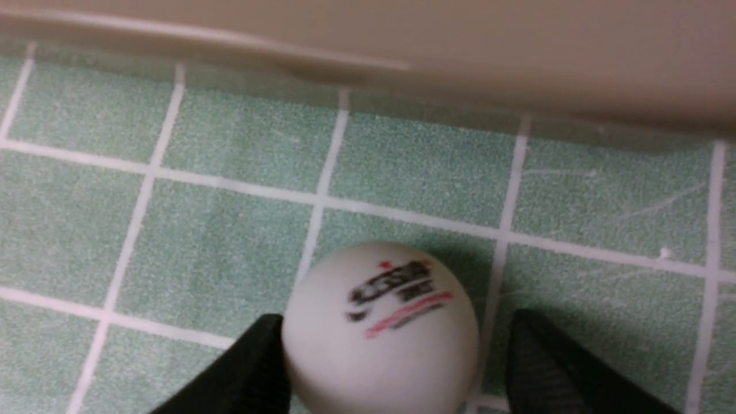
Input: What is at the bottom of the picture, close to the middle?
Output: It is a round, white object with dark and red markings on it.
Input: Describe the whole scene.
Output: A rounded white object with dark and red markings sits between two dark, blurry gripper fingers. Beneath it is a scuffed green surface with a grid of pale lines. A smooth, brownish-beige shape runs across the top of the view.
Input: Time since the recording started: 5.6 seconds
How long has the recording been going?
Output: 5.6 seconds.
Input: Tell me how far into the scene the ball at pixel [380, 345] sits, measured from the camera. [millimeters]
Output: 94mm
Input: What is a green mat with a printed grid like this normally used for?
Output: Cutting and measuring craft materials.
